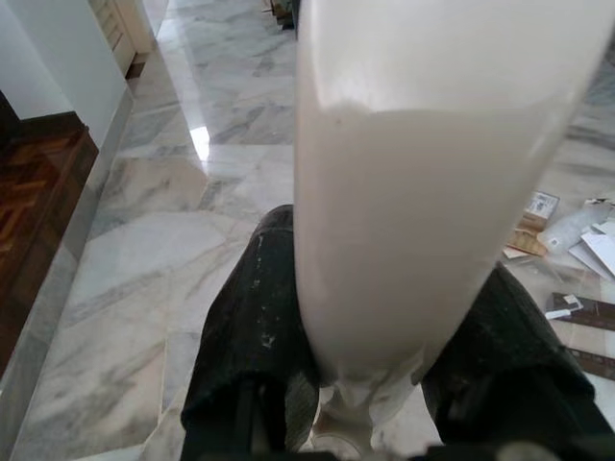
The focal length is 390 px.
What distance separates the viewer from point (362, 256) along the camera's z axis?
71 millimetres

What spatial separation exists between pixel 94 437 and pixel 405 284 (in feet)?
3.105

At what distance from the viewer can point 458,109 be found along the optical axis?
61mm

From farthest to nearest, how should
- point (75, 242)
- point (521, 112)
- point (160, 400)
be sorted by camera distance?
point (75, 242) > point (160, 400) > point (521, 112)

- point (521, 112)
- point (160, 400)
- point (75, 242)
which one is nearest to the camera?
point (521, 112)

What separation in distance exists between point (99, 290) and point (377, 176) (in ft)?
3.758

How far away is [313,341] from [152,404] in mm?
896

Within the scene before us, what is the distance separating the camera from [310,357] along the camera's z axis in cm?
6.5

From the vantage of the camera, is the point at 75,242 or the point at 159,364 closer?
the point at 159,364

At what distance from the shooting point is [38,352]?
899 mm

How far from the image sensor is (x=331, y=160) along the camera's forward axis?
67 mm

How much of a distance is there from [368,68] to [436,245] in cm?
3.2

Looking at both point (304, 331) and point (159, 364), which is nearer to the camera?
point (304, 331)

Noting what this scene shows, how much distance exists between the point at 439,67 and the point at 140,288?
1.090 meters

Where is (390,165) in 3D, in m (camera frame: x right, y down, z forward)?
(0.013, -0.010, 0.064)

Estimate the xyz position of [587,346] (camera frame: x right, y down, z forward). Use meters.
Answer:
(0.571, 0.247, 0.798)

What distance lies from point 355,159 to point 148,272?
43.46 inches

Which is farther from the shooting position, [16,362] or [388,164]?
[16,362]

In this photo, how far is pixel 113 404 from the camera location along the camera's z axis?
827 millimetres

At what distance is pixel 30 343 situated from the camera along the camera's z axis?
88.5cm

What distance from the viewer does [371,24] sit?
0.200ft

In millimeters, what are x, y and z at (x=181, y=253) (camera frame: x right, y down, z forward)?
(-363, 77, 1101)

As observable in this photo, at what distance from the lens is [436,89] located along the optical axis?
0.061 metres
